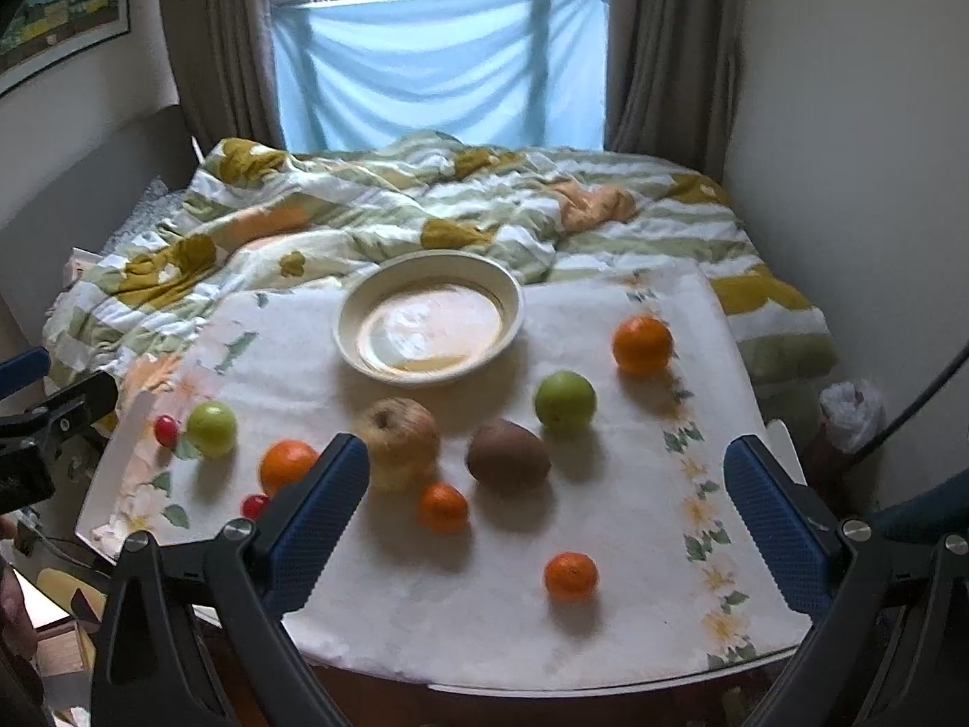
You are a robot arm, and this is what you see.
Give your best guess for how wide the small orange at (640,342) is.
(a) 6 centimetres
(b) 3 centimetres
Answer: (a)
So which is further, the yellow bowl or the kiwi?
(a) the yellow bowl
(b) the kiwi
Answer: (a)
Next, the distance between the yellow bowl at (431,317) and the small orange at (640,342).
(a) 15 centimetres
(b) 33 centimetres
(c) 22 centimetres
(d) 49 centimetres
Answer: (c)
